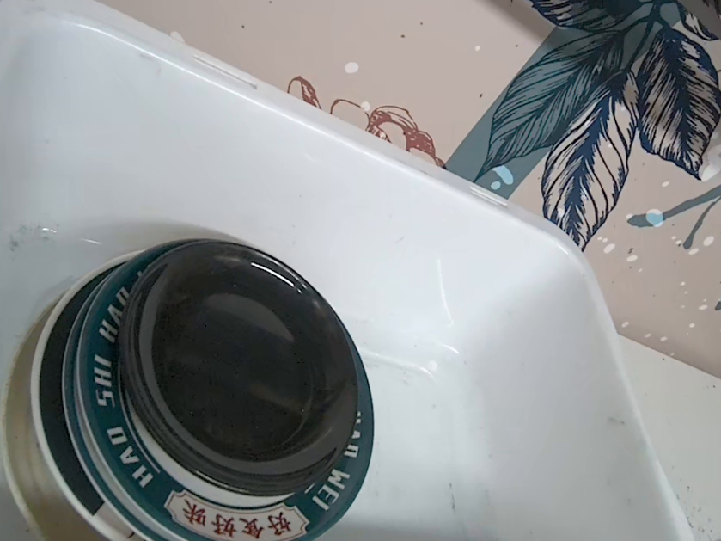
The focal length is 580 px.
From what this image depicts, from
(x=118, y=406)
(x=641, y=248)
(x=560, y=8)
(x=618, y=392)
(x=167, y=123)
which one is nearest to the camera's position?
(x=118, y=406)

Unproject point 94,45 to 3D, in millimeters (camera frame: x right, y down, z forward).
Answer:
(-137, -111, 312)

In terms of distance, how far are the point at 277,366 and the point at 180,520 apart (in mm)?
105

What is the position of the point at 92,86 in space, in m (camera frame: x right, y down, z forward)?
(-0.145, -0.095, 0.329)

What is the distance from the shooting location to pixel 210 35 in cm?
46.5

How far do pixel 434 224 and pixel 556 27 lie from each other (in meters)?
0.19

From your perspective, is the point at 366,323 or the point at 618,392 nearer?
the point at 618,392

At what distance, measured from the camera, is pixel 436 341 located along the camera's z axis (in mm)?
526

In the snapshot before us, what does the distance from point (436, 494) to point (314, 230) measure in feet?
0.68

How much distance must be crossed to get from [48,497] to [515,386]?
339 mm

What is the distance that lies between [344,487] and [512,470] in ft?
0.58

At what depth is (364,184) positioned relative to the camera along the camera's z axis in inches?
15.86

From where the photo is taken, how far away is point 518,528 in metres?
0.44

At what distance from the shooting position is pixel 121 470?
0.911ft

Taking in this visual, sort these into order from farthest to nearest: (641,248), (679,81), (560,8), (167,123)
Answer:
(641,248)
(679,81)
(560,8)
(167,123)

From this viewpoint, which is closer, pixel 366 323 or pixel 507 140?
pixel 366 323

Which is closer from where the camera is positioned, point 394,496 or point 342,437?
point 342,437

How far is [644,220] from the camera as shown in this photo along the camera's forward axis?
24.62 inches

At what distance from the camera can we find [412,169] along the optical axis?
1.311ft

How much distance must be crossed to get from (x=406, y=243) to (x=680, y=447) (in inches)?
18.26

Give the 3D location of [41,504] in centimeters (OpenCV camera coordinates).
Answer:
(-14.3, 9.9, 28.4)

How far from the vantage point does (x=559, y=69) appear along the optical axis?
494 mm

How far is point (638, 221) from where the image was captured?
628 millimetres
